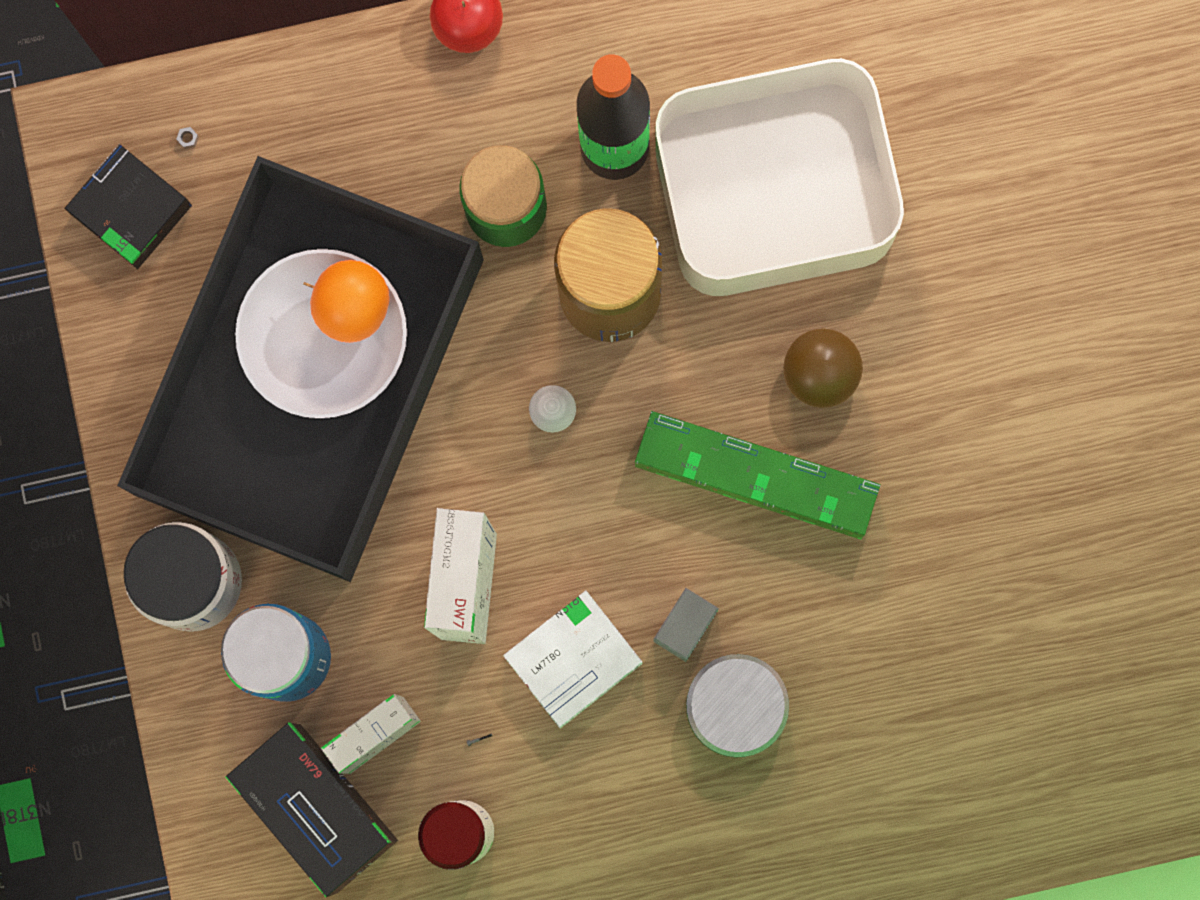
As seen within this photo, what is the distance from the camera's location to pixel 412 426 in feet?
7.143

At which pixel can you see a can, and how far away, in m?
(737, 705), 2.123 m

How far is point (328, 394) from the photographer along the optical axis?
218.4 centimetres

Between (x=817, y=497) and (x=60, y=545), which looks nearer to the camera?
(x=817, y=497)

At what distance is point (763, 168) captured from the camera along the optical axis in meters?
2.214

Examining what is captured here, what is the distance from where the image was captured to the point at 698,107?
2.209 metres

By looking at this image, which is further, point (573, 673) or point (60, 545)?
point (60, 545)

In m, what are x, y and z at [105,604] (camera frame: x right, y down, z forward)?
(-0.567, 0.177, 2.941)

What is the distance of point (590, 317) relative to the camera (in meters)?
2.092

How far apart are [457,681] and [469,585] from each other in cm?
19.1

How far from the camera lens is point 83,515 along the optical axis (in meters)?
2.954

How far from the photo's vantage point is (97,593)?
2.943 meters

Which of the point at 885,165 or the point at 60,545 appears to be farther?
the point at 60,545

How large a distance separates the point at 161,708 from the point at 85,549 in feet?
2.693

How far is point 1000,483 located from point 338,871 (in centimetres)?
64.3

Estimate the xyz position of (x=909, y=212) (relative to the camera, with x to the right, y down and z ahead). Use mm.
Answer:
(267, -205, 2210)

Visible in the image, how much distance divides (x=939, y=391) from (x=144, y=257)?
27.23 inches

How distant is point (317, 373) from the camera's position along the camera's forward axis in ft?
7.196
